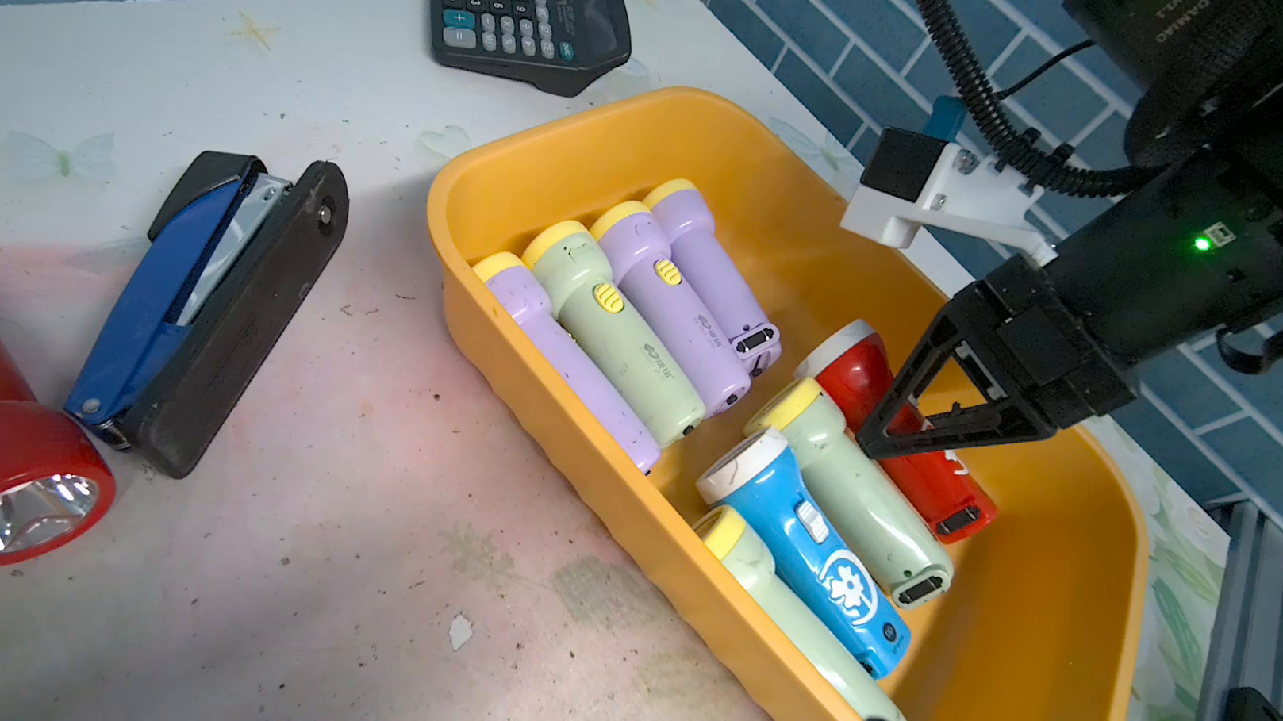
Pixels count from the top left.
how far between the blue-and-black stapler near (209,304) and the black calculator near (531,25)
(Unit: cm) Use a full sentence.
distance from the blue-and-black stapler near (209,304) to the black calculator near (531,25) is roughly 32.2 cm
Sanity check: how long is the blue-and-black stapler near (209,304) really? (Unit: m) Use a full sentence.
The estimate for the length of the blue-and-black stapler near (209,304) is 0.136 m.
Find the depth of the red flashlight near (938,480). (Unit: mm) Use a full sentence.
From the viewpoint of this photo, the red flashlight near (938,480) is 286 mm away.
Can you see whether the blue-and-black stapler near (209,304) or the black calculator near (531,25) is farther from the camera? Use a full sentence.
Comparing the blue-and-black stapler near (209,304) with the black calculator near (531,25), the object at greater depth is the black calculator.
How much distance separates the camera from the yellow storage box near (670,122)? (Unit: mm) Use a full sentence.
The camera is separated from the yellow storage box near (670,122) by 326 mm.
